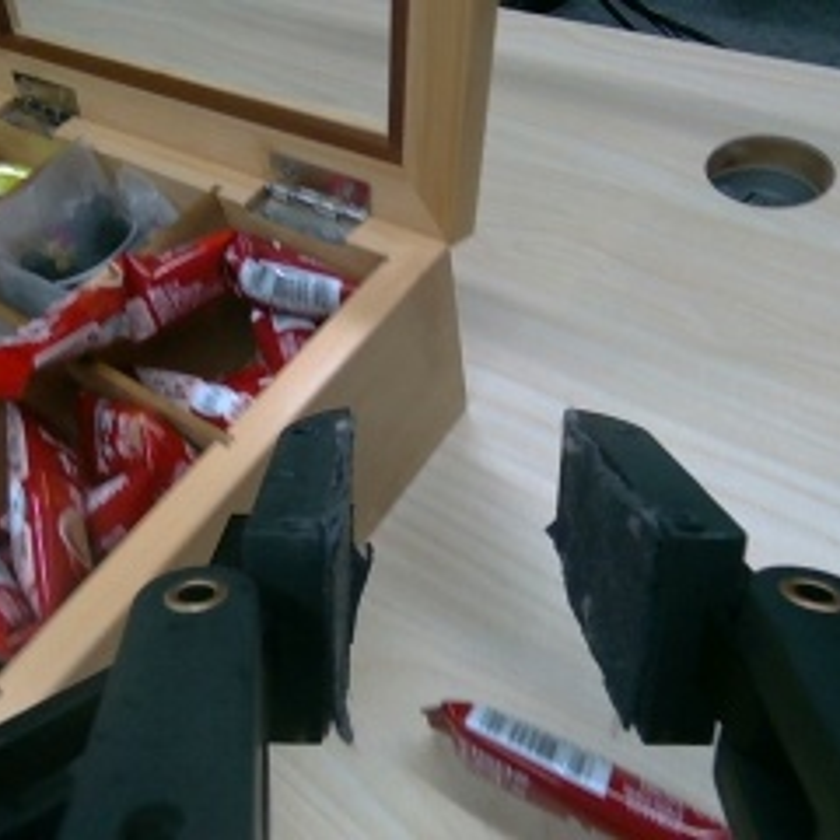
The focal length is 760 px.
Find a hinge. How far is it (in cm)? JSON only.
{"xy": [313, 201], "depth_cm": 22.6}
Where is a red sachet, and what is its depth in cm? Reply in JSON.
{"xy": [544, 768], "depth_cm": 17.2}
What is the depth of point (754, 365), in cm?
25.9
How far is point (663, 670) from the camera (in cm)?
7.7
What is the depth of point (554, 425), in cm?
25.6
